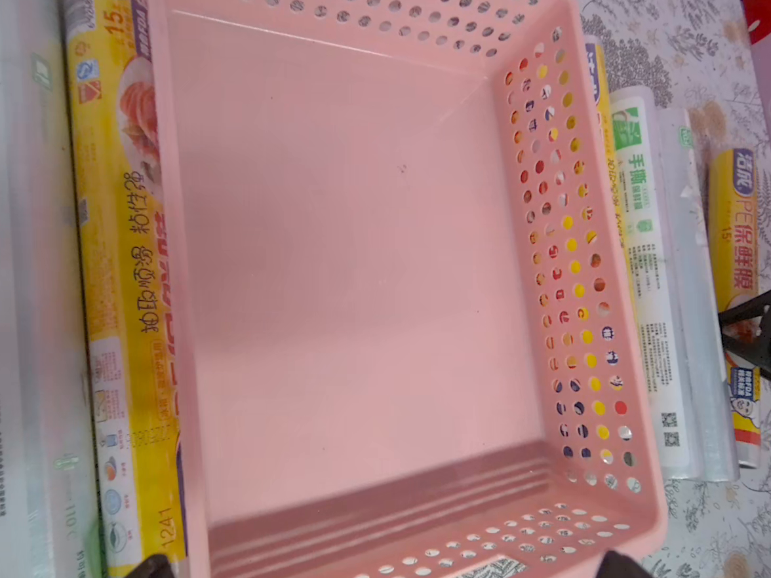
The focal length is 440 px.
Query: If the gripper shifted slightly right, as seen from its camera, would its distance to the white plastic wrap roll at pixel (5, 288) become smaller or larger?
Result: larger
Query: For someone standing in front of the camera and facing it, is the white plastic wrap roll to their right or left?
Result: right
